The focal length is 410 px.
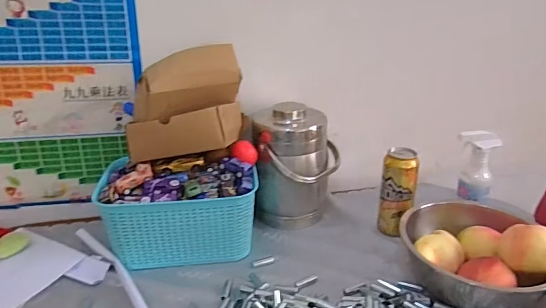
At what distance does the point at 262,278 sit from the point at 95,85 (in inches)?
19.10

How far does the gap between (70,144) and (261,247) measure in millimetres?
438

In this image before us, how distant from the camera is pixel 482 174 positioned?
0.83 m

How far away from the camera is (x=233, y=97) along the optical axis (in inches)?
29.88

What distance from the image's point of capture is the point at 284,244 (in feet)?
2.64

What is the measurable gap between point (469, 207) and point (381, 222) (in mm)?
169

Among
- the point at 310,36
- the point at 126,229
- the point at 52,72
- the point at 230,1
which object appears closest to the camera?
the point at 126,229

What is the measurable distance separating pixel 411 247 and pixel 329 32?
0.58m

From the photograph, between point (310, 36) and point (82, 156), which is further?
point (310, 36)

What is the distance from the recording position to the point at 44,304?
65.2cm

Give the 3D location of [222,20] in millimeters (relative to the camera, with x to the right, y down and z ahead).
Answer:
(-106, -280, 866)

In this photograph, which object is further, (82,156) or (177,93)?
(82,156)

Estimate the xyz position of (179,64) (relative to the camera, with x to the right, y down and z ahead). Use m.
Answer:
(-0.159, -0.153, 0.702)

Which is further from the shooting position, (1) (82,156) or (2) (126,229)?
(1) (82,156)

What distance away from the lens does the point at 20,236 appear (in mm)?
798

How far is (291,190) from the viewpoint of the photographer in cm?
82.7

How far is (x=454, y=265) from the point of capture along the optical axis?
65.4 cm

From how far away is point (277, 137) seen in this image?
0.79 metres

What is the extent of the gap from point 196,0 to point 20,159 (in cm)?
47.7

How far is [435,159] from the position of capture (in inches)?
45.25

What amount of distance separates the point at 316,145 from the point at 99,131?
1.451 ft

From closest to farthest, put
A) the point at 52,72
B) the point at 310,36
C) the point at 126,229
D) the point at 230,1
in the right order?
the point at 126,229 < the point at 52,72 < the point at 230,1 < the point at 310,36

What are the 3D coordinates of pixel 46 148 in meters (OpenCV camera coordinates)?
(-0.454, -0.011, 0.826)
